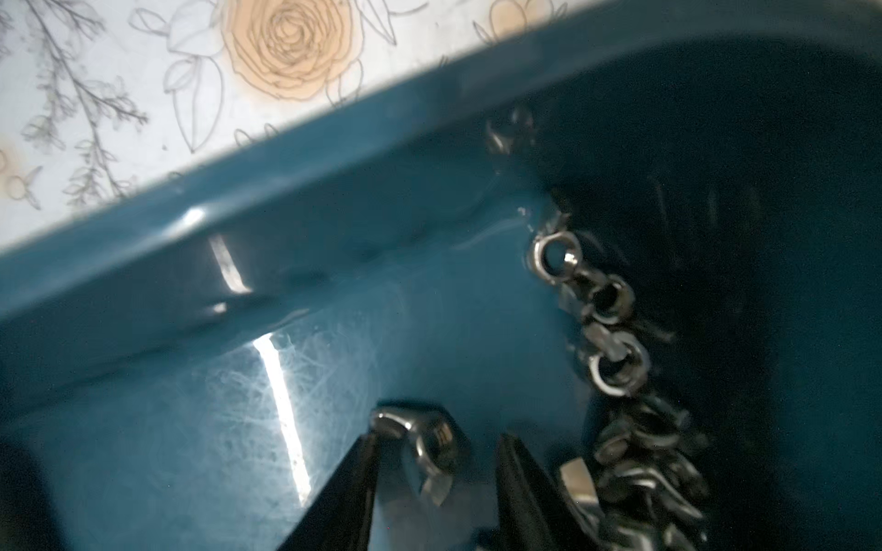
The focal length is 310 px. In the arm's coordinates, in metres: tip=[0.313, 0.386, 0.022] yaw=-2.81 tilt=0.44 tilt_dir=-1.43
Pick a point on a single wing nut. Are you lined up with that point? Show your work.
Single wing nut: pixel (431, 442)
Spot straight below the gripper: (438, 452)
Gap right in the picture ≈ -0.002 m
Gap up in the picture ≈ 0.003 m
Picture right, in the arm's axes = (cos(yaw), sin(yaw)) = (cos(-2.81), sin(-2.81)) = (-0.946, -0.326)
Picture up, in the arm's axes = (-sin(yaw), cos(yaw)) = (0.326, -0.946)
Move = gap right × picture right + gap up × picture up = -0.002 × (-0.946, -0.326) + 0.003 × (0.326, -0.946) = (0.003, -0.002) m
Goal = tip + move = (0.313, 0.386) + (0.003, -0.002) = (0.316, 0.384) m
Length of the move = √(0.003² + (-0.002)²) = 0.004 m
Lined up (within 0.02 m)? 0.004 < 0.02, so yes
